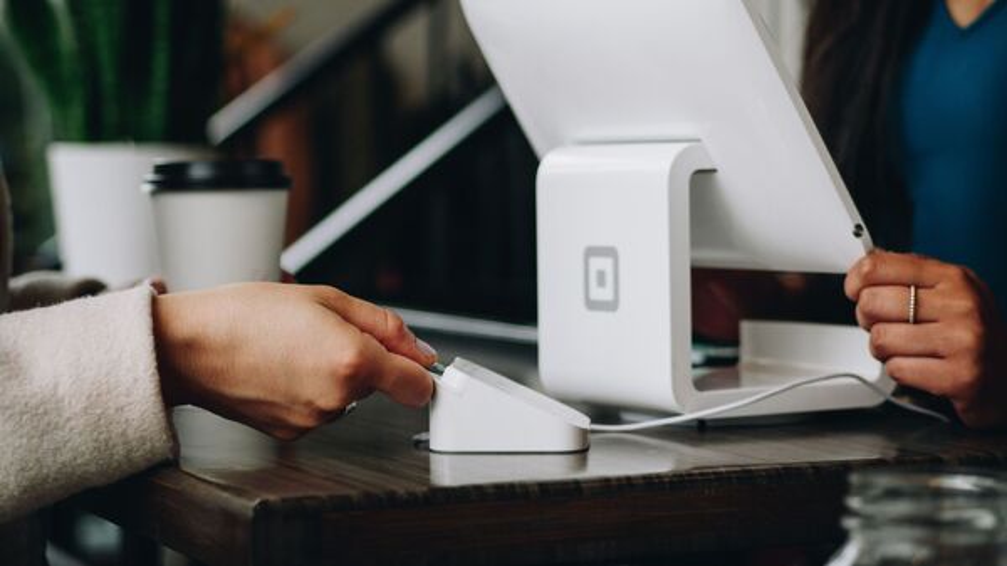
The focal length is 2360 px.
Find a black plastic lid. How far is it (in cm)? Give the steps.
Position in the image: (217, 175)
Edges: (145, 178), (286, 173)
Span in pixels = √((286 − 145)² + (178 − 173)²) = 141 px
Physical span ≈ 9.1 cm
Distance from the camera = focal length × physical span ÷ span in pixels = 2360 × 9.1 ÷ 141 = 152.3 cm
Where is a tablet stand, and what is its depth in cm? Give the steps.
Position in the image: (652, 296)
Edges: (537, 195), (860, 407)
Span in pixels = √((860 − 537)² + (407 − 195)²) = 386 px
Physical span ≈ 21.1 cm
Distance from the camera = focal length × physical span ÷ span in pixels = 2360 × 21.1 ÷ 386 = 129.0 cm
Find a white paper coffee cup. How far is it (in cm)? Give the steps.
Position in the image: (219, 220)
Edges: (156, 232), (286, 209)
Span in pixels = √((286 − 156)² + (232 − 209)²) = 132 px
Physical span ≈ 8.5 cm
Distance from the camera = focal length × physical span ÷ span in pixels = 2360 × 8.5 ÷ 132 = 152.0 cm
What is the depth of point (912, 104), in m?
1.703
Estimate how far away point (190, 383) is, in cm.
115.6
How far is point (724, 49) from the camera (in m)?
1.209
